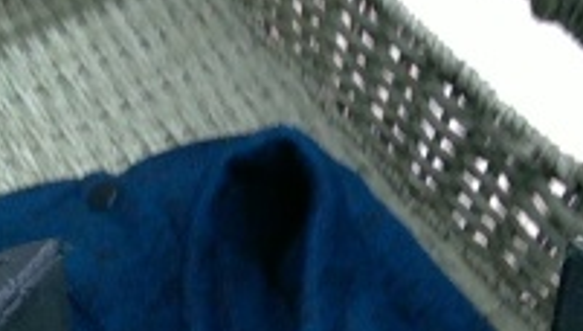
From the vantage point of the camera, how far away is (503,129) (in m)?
0.176

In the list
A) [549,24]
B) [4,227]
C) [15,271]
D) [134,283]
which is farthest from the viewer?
[4,227]

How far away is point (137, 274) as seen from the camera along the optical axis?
17.4cm

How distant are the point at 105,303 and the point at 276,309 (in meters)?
0.048

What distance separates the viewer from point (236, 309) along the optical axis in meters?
0.159

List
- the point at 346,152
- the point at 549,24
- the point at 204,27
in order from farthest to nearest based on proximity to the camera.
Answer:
the point at 204,27
the point at 346,152
the point at 549,24

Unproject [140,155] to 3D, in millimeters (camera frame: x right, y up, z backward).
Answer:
(-58, 4, -239)

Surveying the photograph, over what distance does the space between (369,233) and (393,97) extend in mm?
50

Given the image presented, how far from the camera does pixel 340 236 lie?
0.528 ft

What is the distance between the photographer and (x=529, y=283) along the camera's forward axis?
197mm

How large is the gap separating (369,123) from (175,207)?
0.269 ft

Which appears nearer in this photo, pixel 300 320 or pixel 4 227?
pixel 300 320

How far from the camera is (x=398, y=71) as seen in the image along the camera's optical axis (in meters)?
0.205

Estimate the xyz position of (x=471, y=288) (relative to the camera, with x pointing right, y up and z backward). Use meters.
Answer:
(0.060, -0.042, -0.213)

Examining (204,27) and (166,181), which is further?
(204,27)

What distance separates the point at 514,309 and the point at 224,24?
164 millimetres

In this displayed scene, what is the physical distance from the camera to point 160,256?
0.176 meters

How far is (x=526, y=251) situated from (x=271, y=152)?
0.277ft

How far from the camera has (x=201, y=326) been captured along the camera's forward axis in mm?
153

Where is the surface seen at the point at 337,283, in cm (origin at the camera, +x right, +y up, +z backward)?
(1.1, -2.9, -15.5)

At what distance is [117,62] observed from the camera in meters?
0.264

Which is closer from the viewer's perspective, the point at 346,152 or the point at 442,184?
the point at 442,184

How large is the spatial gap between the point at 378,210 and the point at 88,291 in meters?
0.089
